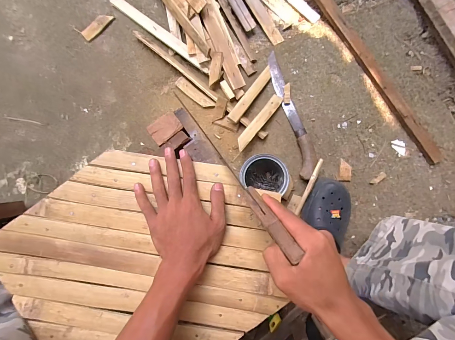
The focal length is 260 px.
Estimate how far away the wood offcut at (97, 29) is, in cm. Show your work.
Opposite edges: (85, 40), (112, 16)
Real size ≈ 10.2 cm
Size in the image = √((112 − 85)² + (40 − 16)²) = 36 px
Distance from the camera = focal length × real size ÷ size in the image = 260 × 10.2 ÷ 36 = 73.7 cm
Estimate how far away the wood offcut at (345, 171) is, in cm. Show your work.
Opposite edges: (343, 159), (341, 181)
Real size ≈ 5.7 cm
Size in the image = √((343 − 341)² + (181 − 159)²) = 22 px
Distance from the camera = focal length × real size ÷ size in the image = 260 × 5.7 ÷ 22 = 67.4 cm
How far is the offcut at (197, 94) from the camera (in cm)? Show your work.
Opposite edges: (177, 78), (212, 107)
Real size ≈ 12.1 cm
Size in the image = √((212 − 177)² + (107 − 78)²) = 45 px
Distance from the camera = focal length × real size ÷ size in the image = 260 × 12.1 ÷ 45 = 69.9 cm
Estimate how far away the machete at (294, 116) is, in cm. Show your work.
Opposite edges: (272, 51), (309, 178)
Real size ≈ 35.0 cm
Size in the image = √((309 − 272)² + (178 − 51)²) = 132 px
Distance from the camera = focal length × real size ÷ size in the image = 260 × 35.0 ÷ 132 = 68.9 cm
